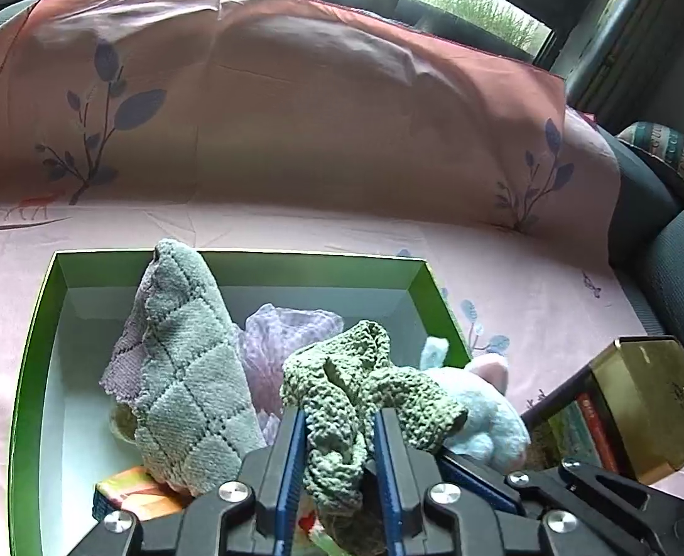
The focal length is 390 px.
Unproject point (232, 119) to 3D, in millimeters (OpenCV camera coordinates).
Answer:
(-121, -179, 393)

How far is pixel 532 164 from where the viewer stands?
0.514 metres

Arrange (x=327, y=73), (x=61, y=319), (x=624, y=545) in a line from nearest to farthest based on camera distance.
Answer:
(x=624, y=545), (x=61, y=319), (x=327, y=73)

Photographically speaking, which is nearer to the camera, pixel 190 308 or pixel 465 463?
pixel 465 463

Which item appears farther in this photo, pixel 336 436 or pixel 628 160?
pixel 628 160

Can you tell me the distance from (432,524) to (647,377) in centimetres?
20.4

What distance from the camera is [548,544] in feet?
0.178

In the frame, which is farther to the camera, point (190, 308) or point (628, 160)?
point (628, 160)

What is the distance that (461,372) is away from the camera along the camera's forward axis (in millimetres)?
193

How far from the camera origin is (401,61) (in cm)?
43.4

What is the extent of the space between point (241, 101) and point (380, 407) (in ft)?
1.237

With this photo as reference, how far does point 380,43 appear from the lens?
1.403 ft

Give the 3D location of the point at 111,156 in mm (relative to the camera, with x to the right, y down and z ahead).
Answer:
(-264, -149, 373)

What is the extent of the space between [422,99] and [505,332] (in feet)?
0.988

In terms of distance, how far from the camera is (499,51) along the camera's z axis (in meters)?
1.140

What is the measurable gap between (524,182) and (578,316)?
0.213 meters

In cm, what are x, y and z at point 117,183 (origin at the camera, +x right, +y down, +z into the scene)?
(-25.4, -11.4, 37.6)

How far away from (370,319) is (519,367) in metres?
0.164

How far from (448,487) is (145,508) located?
0.146m

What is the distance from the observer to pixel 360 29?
42.2 centimetres

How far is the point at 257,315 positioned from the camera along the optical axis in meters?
0.216

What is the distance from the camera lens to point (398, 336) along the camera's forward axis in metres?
0.327

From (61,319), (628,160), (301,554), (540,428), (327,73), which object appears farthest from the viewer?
(628,160)
